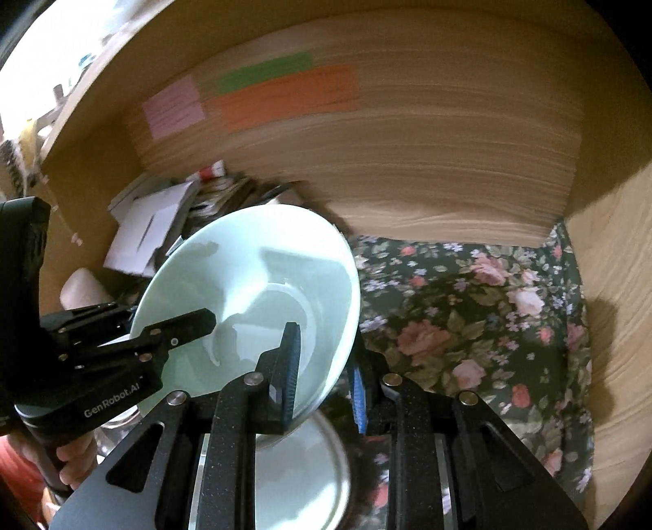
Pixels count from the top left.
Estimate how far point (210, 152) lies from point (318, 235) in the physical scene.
35.0 centimetres
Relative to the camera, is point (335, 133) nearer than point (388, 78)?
nope
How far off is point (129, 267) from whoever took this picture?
28.6 centimetres
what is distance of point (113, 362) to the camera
8.4 centimetres
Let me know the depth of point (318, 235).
13.5 centimetres
